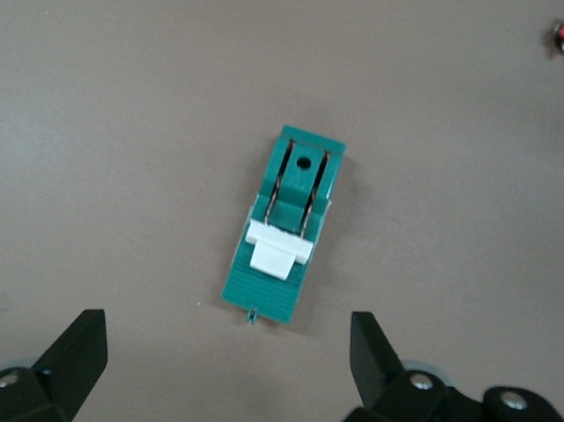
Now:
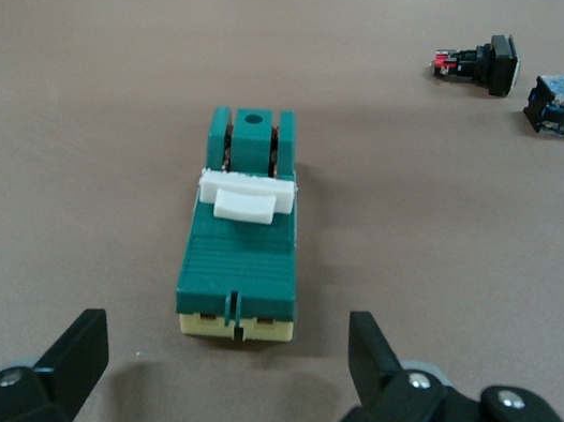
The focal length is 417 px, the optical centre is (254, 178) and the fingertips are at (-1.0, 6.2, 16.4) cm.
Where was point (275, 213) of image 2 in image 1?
[292, 266]
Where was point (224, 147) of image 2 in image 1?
[273, 191]
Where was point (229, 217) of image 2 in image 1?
[259, 270]
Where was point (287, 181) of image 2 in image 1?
[309, 243]
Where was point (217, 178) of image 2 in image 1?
[258, 232]
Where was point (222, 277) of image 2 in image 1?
[249, 296]
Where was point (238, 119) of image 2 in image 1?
[291, 162]
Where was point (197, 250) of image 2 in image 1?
[237, 271]
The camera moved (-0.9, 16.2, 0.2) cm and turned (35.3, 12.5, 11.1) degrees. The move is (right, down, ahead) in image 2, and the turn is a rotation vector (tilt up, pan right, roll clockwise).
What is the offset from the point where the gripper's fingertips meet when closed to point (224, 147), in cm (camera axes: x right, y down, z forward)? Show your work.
Match in image 1: (273, 191)
Lens distortion: small
Corrected for the turn = (273, 191) rotated by (-35.3, -12.5, -11.1) degrees = (205, 500)
Parallax in y = 500 - 147 = 353 px
Pixels from centre = 500 - 178 = 322 px
Depth = (focal length * move down - pixels from centre * move ahead) / parallax = (417 * 16.2 - 322 * 0.2) / 353 = (6755.4 - 64.4) / 353 = 6691 / 353 = 19.0 cm
Right of the camera = (x - centre x) * depth / focal length = (224 - 254) * 19.0 / 417 = -1.4 cm
Down from the camera = (y - centre y) * depth / focal length = (147 - 178) * 19.0 / 417 = -1.4 cm
Offset = (right, down, depth) - fingertips = (-1.4, -1.4, 19.0) - (-1.0, 6.2, 16.4) = (-0.4, -7.6, 2.6) cm
Is that point where the fingertips would close? no
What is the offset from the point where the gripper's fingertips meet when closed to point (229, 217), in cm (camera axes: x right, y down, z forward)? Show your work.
Match in image 1: (259, 270)
Lens distortion: small
Corrected for the turn = (259, 270) rotated by (-35.3, -12.5, -11.1) degrees = (205, 649)
Parallax in y = 649 - 217 = 432 px
Pixels from centre = 649 - 178 = 471 px
Depth = (focal length * move down - pixels from centre * move ahead) / parallax = (417 * 16.2 - 471 * 0.2) / 432 = (6755.4 - 94.2) / 432 = 6661.2 / 432 = 15.4 cm
Right of the camera = (x - centre x) * depth / focal length = (229 - 254) * 15.4 / 417 = -0.9 cm
Down from the camera = (y - centre y) * depth / focal length = (217 - 178) * 15.4 / 417 = 1.4 cm
Offset = (right, down, depth) - fingertips = (-0.9, 1.4, 15.4) - (-1.0, 6.2, 16.4) = (0.1, -4.8, -1.0) cm
Is that point where the fingertips would close? no
